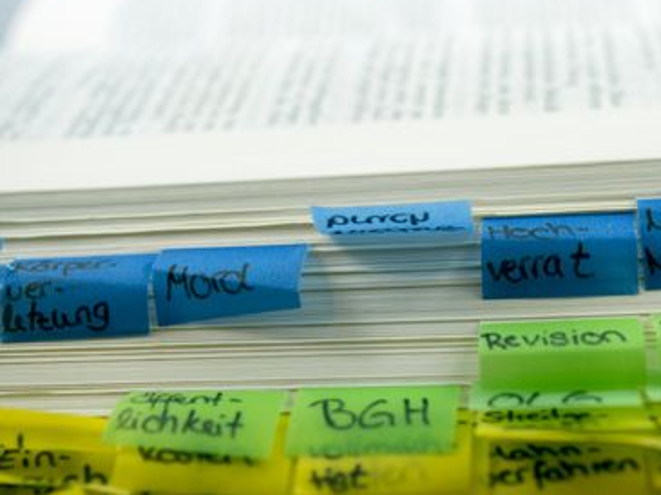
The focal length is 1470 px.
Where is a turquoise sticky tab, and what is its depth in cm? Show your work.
Pixel: (397, 222)
Endpoints: (314, 222), (471, 222)
Size in pixels = 471 − 314 = 157 px
True size ≈ 1.2 cm
Distance from the camera = focal length × true size / size in pixels = 1470 × 1.2 / 157 = 11.2 cm
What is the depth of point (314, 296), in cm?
11.4
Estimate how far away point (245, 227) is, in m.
0.116
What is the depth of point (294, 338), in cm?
11.3
